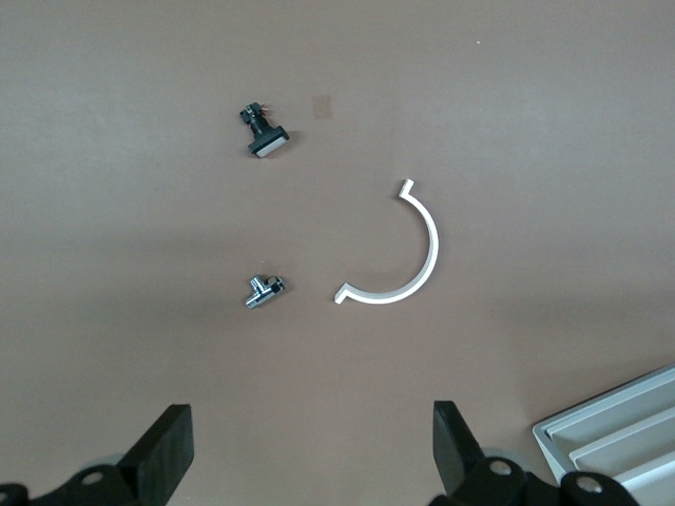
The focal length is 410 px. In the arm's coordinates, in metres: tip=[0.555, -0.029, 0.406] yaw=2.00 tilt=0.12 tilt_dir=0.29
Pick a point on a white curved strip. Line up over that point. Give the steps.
White curved strip: at (348, 290)
Where the gripper would land: (338, 241)
Gap right in the picture: about 0.013 m
Gap up in the picture: about -0.067 m
Picture right, in the arm's axes = (cos(yaw), sin(yaw)) = (cos(2.00), sin(2.00)) = (-0.416, 0.909)
Picture up, in the arm's axes = (-sin(yaw), cos(yaw)) = (-0.909, -0.416)
Move = gap right * picture right + gap up * picture up = 0.013 * (-0.416, 0.909) + (-0.067) * (-0.909, -0.416) = (0.055, 0.040) m
New position = tip + move = (0.555, -0.029) + (0.055, 0.040) = (0.610, 0.011) m
Length of the move = sqrt(0.055^2 + 0.040^2) = 0.068 m
Lined up to begin with (within 0.02 m)? 0.068 >= 0.02, so no
